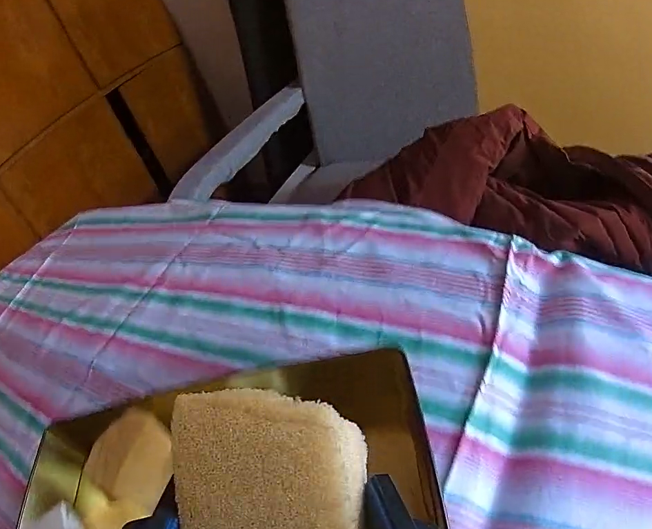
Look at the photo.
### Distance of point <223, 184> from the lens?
70.8 centimetres, roughly.

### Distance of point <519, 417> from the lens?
23.9 centimetres, roughly.

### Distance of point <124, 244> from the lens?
54.6 centimetres, roughly.

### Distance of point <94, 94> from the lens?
94.1 centimetres, roughly.

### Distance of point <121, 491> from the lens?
19.6 centimetres, roughly.

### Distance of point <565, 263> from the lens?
32.3 centimetres, roughly.

